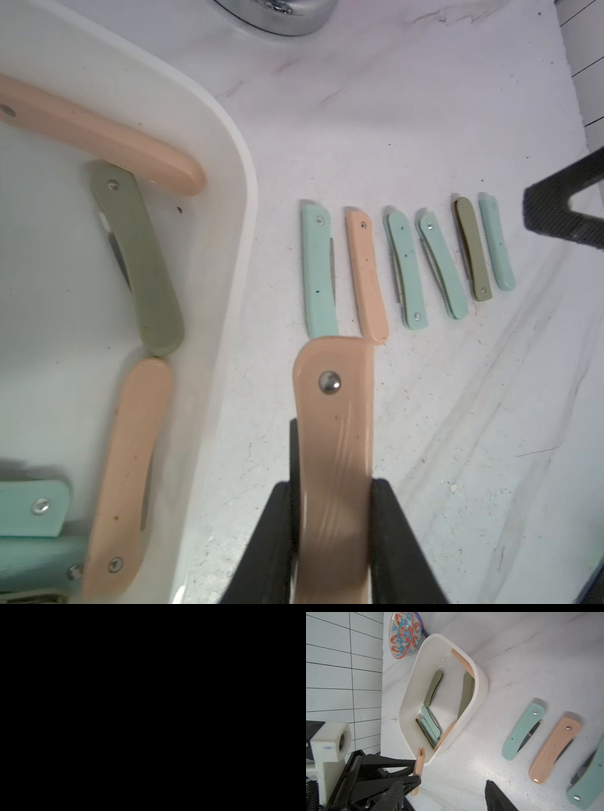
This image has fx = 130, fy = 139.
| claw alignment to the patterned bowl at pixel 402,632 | left by 0.123 metres, up by 0.126 metres |
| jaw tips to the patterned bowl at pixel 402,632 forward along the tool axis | 0.369 metres |
